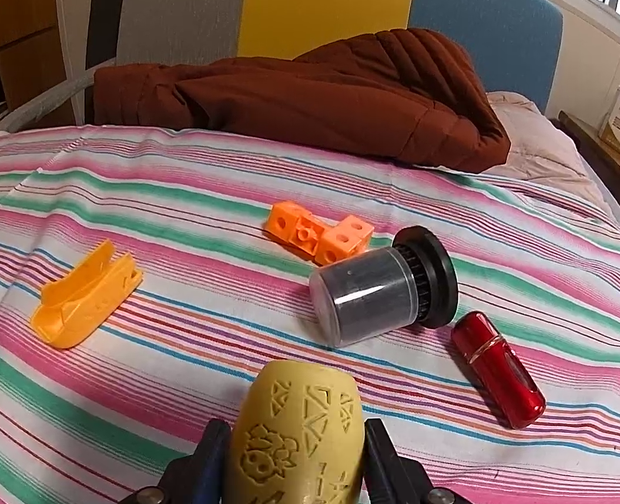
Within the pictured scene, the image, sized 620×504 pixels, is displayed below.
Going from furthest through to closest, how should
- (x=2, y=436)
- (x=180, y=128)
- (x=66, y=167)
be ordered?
(x=180, y=128) → (x=66, y=167) → (x=2, y=436)

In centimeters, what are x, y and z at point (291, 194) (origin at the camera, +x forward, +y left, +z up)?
(28.3, 1.4, 4.5)

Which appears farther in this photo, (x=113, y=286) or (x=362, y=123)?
(x=362, y=123)

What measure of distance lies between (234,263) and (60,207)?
0.537ft

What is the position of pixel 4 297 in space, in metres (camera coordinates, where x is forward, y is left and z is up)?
(0.175, 0.200, -0.017)

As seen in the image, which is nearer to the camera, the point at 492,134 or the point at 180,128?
the point at 492,134

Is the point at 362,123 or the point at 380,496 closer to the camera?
the point at 380,496

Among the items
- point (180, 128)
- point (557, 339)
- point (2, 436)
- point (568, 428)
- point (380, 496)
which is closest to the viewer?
point (380, 496)

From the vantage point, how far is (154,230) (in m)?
0.24

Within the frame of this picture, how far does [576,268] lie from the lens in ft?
0.91

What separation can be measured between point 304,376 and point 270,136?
0.965ft

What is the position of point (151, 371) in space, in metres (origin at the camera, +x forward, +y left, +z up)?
(0.158, 0.078, -0.056)

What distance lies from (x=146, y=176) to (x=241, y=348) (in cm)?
19.3

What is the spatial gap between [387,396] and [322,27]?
816 millimetres

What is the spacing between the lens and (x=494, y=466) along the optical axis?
5.56 inches

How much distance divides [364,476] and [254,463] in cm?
3.5

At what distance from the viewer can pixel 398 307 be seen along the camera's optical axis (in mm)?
171

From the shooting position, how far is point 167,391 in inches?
5.98

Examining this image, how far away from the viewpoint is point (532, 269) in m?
0.26

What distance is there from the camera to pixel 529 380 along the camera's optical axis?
160mm

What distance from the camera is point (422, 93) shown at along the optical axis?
15.60 inches

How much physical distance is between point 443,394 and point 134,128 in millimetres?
411

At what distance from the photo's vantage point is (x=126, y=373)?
155 millimetres
